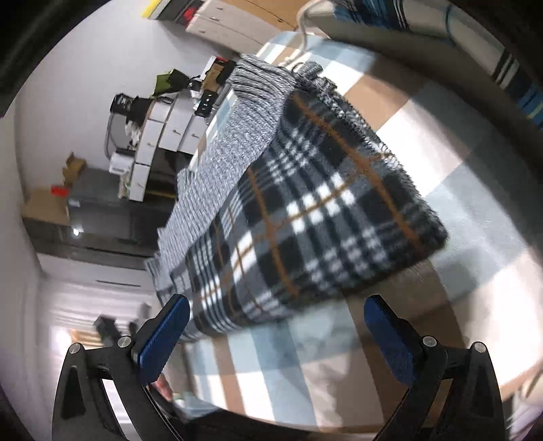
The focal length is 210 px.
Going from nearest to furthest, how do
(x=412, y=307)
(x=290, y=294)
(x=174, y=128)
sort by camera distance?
(x=412, y=307)
(x=290, y=294)
(x=174, y=128)

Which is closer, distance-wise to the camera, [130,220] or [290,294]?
[290,294]

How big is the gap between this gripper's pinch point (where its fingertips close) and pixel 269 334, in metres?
0.08

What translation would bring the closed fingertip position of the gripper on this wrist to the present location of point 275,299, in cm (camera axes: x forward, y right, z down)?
(1.4, -0.3, 0.8)

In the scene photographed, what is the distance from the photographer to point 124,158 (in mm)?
1275

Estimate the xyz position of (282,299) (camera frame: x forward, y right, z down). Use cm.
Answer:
(14.0, 0.3, 4.4)

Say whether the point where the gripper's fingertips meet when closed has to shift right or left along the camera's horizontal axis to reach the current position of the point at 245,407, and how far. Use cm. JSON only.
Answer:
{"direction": "left", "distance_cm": 4.2}

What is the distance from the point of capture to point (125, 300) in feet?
7.74

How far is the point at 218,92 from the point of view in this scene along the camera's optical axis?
1015 millimetres

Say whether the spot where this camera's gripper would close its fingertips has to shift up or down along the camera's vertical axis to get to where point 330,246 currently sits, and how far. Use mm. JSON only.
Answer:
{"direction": "up", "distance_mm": 31}

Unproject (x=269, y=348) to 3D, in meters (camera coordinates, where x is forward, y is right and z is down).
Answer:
(0.182, -0.008, 0.109)

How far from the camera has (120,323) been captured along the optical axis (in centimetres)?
211.0

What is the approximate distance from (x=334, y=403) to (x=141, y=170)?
185.8 centimetres

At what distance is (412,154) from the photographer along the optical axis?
0.338ft

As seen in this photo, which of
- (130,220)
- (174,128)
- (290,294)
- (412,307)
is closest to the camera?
(412,307)

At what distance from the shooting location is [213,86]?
3.375 feet

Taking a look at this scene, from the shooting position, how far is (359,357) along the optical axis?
11.3cm

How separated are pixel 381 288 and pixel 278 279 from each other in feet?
0.22

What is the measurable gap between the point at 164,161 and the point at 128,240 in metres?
0.92

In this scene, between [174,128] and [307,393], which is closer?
[307,393]

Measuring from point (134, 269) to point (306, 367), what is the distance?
2874mm

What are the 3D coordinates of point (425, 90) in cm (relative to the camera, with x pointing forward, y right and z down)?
(9.1, 10.2, -10.0)

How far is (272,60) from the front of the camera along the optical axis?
0.965 feet

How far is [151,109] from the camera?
1105 mm

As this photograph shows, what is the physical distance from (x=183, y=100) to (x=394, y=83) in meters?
1.65

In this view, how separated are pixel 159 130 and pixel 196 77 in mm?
543
